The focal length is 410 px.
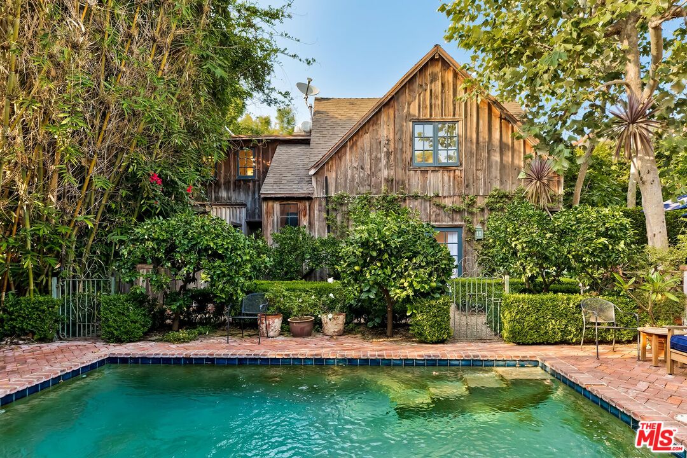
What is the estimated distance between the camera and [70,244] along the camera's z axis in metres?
8.16

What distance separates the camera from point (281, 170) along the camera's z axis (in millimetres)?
14844

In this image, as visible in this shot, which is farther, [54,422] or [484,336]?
[484,336]

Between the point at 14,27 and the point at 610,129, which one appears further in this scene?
the point at 610,129

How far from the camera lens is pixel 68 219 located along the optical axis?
821cm

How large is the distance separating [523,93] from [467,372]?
11708 mm

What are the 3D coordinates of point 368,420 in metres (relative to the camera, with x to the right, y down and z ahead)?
(0.31, 2.40, 5.10)

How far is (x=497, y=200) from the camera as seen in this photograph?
42.8 ft

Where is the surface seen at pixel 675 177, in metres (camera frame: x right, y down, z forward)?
(10.09, -1.56, 12.41)

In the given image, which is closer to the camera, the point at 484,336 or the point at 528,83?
the point at 484,336

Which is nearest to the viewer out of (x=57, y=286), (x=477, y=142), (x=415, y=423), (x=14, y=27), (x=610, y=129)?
(x=415, y=423)

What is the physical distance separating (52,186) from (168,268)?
2.63 m

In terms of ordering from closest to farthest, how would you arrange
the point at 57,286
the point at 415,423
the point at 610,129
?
the point at 415,423, the point at 57,286, the point at 610,129

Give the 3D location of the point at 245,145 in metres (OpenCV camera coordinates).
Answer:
(-4.22, -3.59, 17.53)

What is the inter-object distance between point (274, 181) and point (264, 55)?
5.65 m

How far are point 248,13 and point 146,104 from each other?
8.87 metres

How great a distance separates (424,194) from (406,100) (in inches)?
123

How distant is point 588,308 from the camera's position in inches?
293

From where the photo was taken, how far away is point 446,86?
13.2 meters

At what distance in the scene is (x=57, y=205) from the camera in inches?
314

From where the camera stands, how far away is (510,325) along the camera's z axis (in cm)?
787

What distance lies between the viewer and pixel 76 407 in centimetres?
546

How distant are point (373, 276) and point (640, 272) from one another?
17.1 ft
